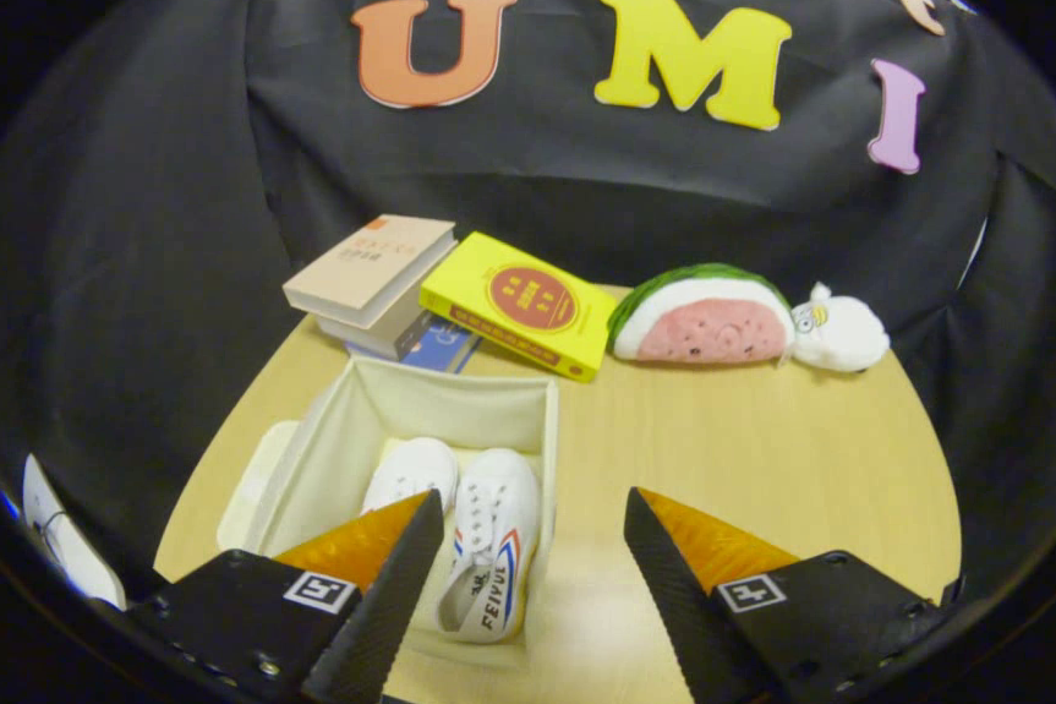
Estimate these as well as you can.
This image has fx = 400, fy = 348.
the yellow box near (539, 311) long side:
0.273 meters.
